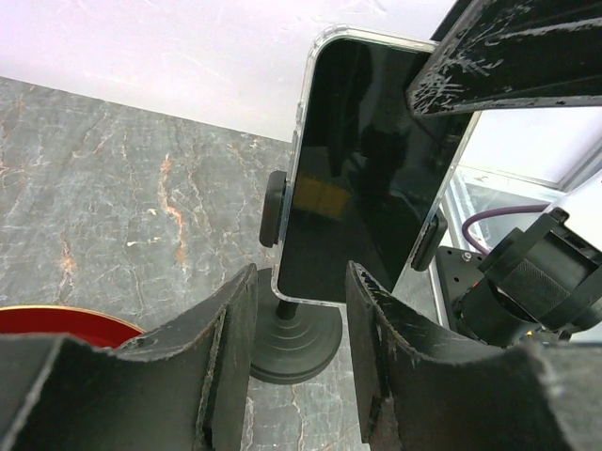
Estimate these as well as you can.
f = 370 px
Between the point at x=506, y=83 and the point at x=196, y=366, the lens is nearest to the point at x=196, y=366.
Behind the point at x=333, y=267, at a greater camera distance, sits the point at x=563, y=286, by 6.1 cm.
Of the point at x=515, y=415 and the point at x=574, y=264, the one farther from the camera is the point at x=574, y=264.
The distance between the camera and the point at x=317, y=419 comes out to 29.5 cm.
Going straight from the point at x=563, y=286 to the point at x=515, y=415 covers 29.3 cm.
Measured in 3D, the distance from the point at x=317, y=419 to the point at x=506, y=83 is 27.2 cm.
